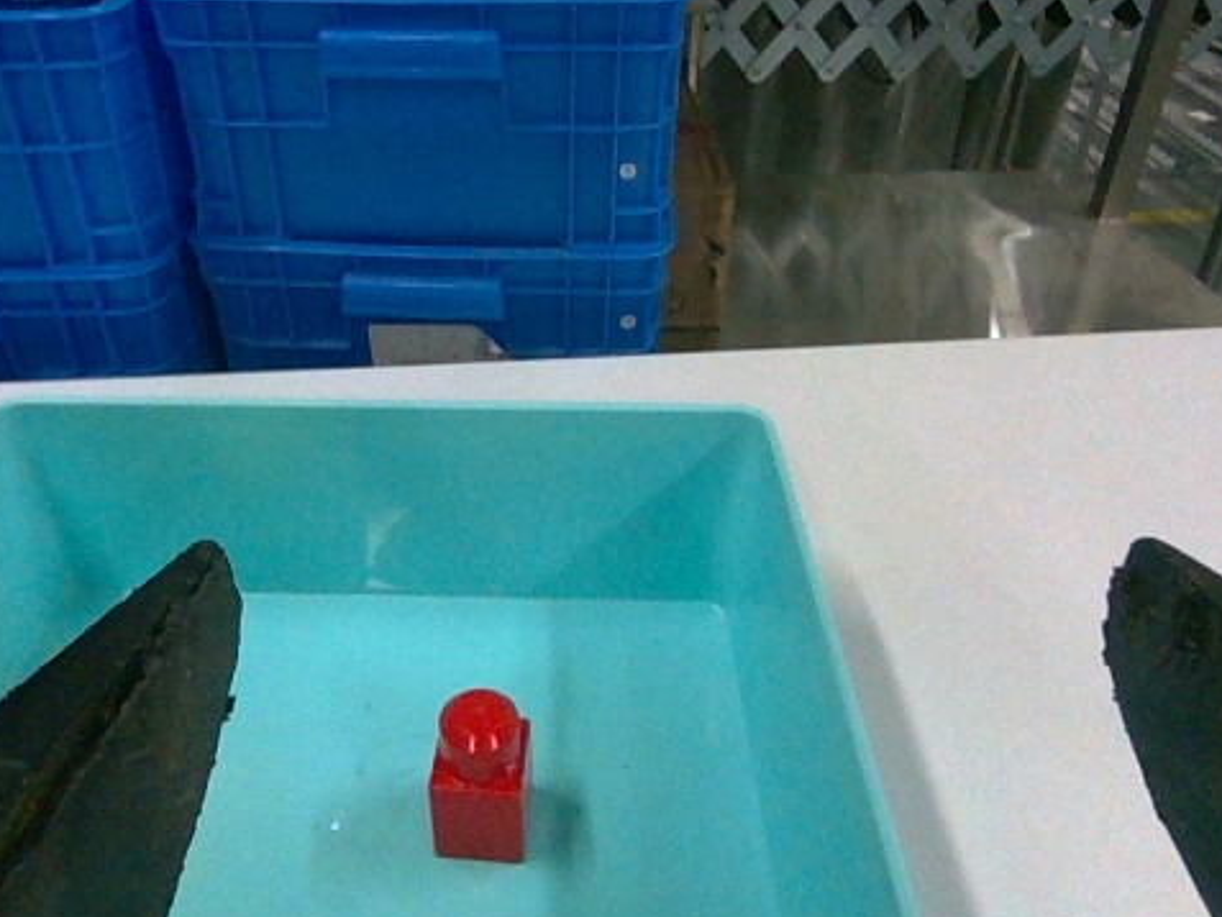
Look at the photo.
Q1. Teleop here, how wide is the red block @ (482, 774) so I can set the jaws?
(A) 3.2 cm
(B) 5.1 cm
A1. A

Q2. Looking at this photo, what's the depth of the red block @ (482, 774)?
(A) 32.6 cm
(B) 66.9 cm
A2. A

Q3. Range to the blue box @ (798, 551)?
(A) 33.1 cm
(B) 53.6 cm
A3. A

